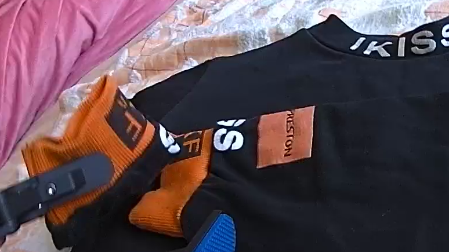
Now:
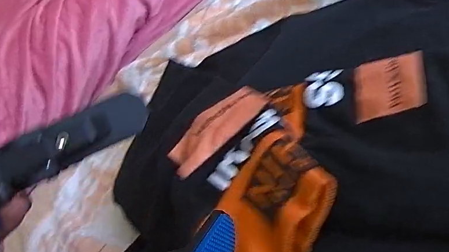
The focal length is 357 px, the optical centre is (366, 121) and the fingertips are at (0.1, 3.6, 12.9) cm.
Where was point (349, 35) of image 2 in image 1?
[262, 83]
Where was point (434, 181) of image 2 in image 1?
[309, 228]
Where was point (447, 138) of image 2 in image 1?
[328, 190]
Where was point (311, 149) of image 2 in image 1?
[212, 192]
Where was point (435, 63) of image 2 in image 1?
[327, 118]
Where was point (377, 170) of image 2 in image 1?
[262, 215]
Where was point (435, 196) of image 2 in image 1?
[308, 241]
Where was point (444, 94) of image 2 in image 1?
[330, 147]
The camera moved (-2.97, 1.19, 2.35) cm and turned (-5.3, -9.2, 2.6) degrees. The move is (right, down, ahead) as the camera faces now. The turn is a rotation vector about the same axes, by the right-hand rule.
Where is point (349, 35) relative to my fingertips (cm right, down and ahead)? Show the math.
In image 1: (262, 83)
Lens distortion: too large to triangulate
Estimated depth ≈ 27.6 cm
Right of the camera ≈ -1.3 cm
Down from the camera ≈ -6.8 cm
Offset = (right, down, depth) − fingertips = (-1.3, -6.8, 27.6) − (0.1, 3.6, 12.9) = (-1.4, -10.4, 14.7) cm
If I closed now, would that point be between the fingertips? no
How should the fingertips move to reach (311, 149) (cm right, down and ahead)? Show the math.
In image 1: (212, 192)
Lens distortion: too large to triangulate
Estimated depth ≈ 19.9 cm
Right of the camera = (x − centre x) × depth / focal length = (311 − 366) × 19.9 / 357 = -3.1 cm
Down from the camera = (y − centre y) × depth / focal length = (149 − 121) × 19.9 / 357 = 1.6 cm
Offset = (right, down, depth) − fingertips = (-3.1, 1.6, 19.9) − (0.1, 3.6, 12.9) = (-3.2, -2.0, 7.0) cm
If I closed now, would that point be between the fingertips? no
